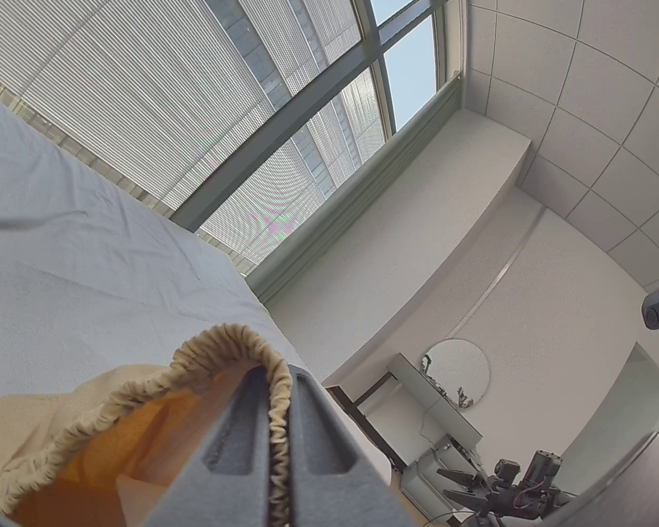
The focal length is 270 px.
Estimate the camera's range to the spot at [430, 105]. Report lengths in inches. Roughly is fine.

~82 inches

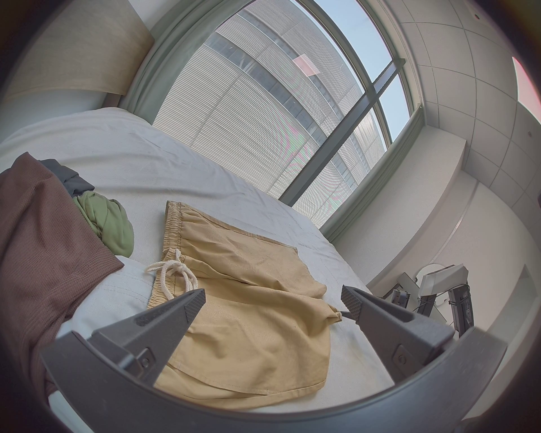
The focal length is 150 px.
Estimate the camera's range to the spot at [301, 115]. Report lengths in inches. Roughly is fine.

~45 inches

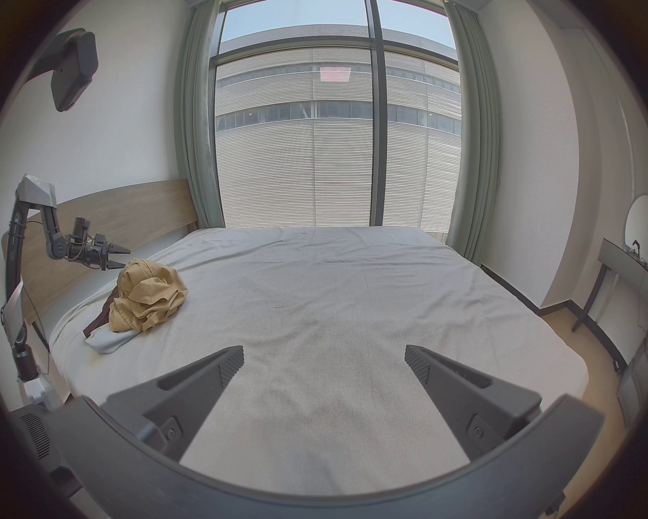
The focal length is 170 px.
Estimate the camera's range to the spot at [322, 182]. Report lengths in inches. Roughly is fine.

~55 inches

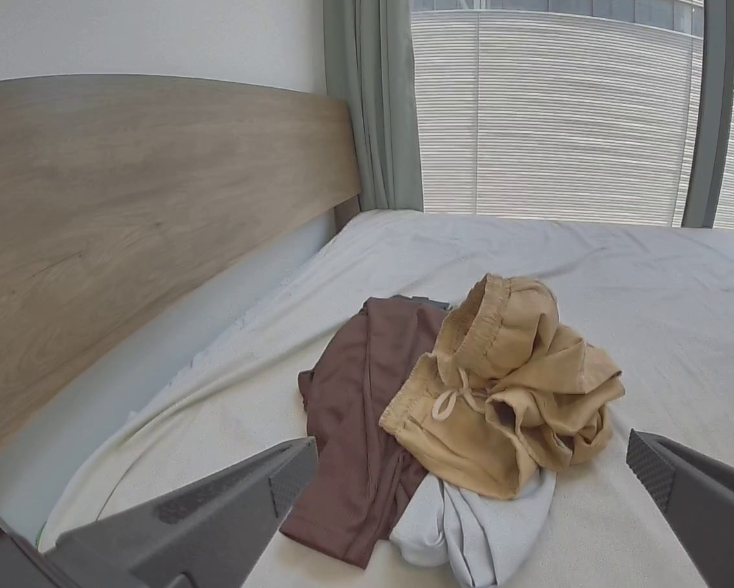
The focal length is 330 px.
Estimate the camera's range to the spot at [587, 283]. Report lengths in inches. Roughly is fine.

~27 inches

